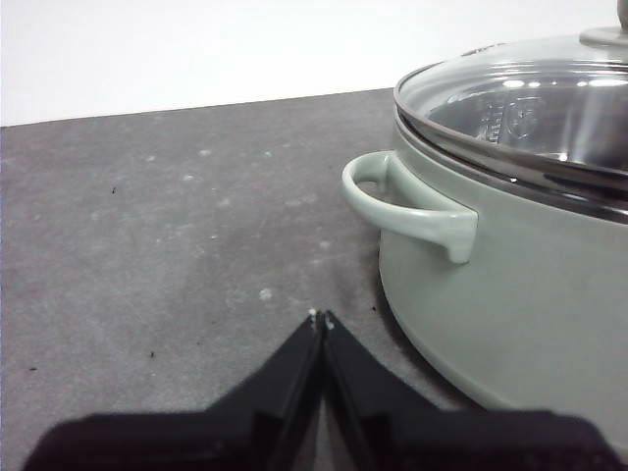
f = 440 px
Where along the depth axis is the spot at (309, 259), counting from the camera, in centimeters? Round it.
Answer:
36 centimeters
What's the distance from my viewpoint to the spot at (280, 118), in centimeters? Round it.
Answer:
66 centimeters
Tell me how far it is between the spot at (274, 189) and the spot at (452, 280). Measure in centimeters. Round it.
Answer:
30 centimeters
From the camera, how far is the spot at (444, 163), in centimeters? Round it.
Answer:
19 centimeters
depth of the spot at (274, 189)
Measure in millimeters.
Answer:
467 millimeters
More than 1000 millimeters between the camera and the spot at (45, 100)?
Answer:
no
